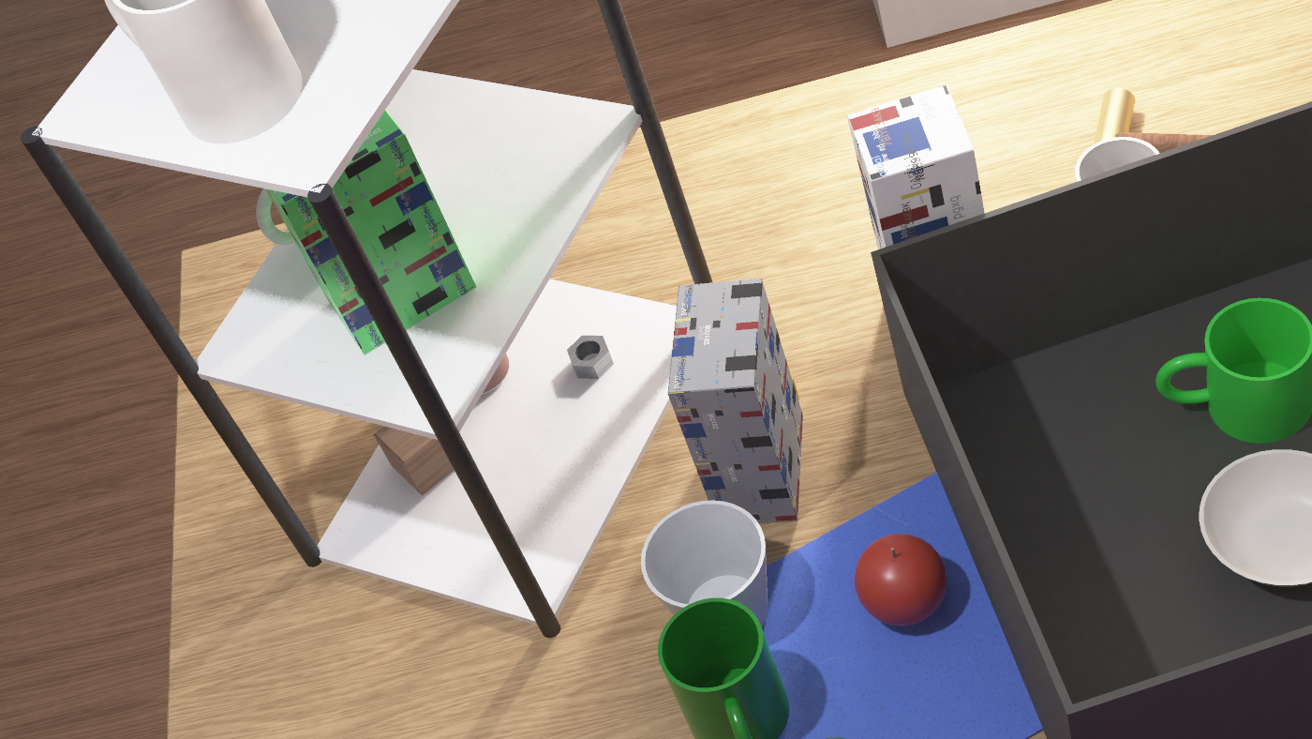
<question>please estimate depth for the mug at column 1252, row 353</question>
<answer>5.0 feet.</answer>
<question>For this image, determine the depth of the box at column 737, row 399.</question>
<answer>The box at column 737, row 399 sits about 4.8 feet away.</answer>
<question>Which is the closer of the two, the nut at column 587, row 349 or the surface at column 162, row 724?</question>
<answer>That would be the nut at column 587, row 349.</answer>
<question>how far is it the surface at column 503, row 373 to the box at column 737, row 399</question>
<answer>Around 1.0 feet, point to point.</answer>
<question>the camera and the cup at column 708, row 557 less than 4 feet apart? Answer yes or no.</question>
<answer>No.</answer>
